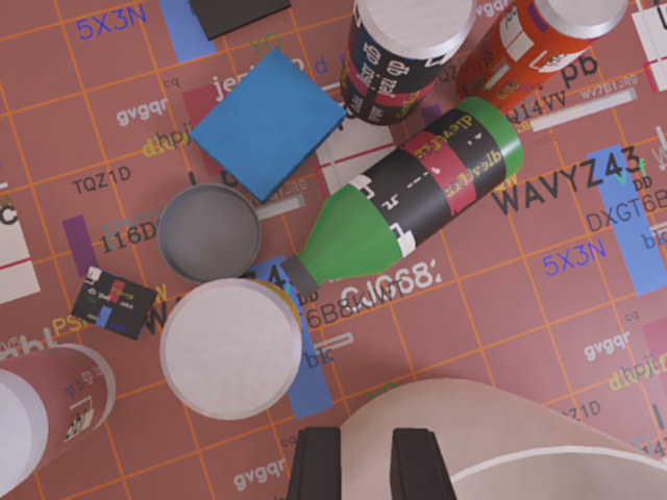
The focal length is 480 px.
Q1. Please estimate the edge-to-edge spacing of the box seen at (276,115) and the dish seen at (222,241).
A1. roughly 5 mm

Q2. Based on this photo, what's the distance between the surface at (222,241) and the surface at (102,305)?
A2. roughly 96 mm

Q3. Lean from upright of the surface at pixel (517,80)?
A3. roughly 0°

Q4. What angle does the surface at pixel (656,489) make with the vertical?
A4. roughly 1°

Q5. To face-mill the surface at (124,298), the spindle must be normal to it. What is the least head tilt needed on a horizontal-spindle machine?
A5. roughly 90°

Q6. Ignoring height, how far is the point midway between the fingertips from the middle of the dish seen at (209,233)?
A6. roughly 117 mm

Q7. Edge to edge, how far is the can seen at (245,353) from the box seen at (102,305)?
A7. roughly 36 mm

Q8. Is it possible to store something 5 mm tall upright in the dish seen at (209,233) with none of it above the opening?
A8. yes

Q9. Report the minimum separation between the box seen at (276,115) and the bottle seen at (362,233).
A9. roughly 35 mm

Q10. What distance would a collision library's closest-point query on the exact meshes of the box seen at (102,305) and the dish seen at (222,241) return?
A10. roughly 21 mm

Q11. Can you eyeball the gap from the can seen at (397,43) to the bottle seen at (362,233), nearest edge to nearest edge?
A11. roughly 17 mm

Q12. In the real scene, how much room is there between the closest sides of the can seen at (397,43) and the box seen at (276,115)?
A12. roughly 8 mm

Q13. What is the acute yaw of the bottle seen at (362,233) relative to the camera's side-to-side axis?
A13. roughly 37°

